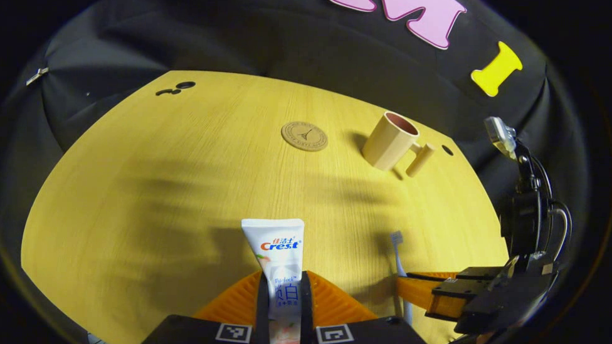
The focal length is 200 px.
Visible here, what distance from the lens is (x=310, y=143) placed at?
14.16 inches

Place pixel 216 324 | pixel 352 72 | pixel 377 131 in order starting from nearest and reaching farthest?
pixel 216 324 < pixel 377 131 < pixel 352 72

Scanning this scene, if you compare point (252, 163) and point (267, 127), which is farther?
point (267, 127)

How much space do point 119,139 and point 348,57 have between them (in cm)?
57.8

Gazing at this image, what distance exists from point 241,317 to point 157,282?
14.6 centimetres

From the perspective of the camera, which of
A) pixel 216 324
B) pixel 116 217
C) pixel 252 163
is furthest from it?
pixel 252 163

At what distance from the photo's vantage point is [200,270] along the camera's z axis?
162mm

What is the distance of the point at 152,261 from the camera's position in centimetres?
14.7

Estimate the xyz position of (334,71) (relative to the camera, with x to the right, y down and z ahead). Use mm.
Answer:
(88, -330, 512)

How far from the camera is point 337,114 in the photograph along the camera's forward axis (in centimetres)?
48.1

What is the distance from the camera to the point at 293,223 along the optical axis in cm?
11.1

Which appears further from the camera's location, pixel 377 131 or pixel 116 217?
pixel 377 131

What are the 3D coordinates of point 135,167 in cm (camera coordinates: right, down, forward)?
(-24.9, -1.4, 21.8)

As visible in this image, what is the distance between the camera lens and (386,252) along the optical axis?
0.800 ft

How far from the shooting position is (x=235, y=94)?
1.421 ft

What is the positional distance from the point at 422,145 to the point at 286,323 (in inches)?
23.89

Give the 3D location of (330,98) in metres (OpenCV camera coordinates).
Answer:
(0.076, -0.244, 0.552)

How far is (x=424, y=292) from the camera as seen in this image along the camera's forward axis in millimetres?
145

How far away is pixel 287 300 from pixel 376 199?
24.7 centimetres

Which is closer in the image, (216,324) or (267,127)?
(216,324)

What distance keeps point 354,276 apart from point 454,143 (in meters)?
0.825

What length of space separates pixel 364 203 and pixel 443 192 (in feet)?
0.903

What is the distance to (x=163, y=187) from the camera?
0.215m
